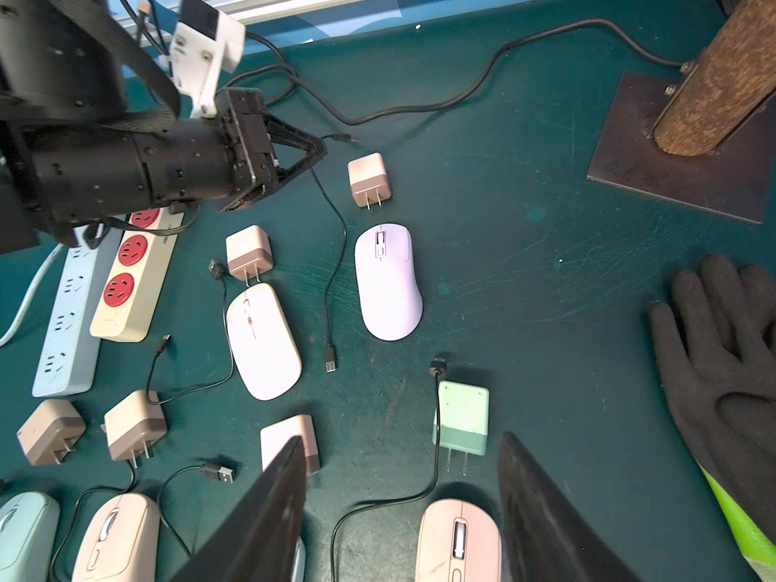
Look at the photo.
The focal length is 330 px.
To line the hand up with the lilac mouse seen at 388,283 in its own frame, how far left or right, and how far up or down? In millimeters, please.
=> Left: 7 millimeters and down: 54 millimeters.
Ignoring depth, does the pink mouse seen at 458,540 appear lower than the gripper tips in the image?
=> Yes.
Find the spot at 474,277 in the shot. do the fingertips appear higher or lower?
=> Lower.
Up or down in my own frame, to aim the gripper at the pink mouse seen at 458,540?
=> Down.
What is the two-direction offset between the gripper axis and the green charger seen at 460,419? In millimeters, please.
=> Right: 53 millimeters and down: 124 millimeters.
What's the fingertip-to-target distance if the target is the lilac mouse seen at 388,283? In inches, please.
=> 8.6 inches.
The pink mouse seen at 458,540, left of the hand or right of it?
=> Right.
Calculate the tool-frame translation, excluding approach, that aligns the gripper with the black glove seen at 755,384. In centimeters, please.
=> Right: 26.4 centimeters and down: 8.5 centimeters.
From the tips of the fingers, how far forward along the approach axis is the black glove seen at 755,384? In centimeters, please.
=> 12.1 centimeters.
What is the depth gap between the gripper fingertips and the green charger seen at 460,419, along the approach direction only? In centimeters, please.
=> 12.5 centimeters.
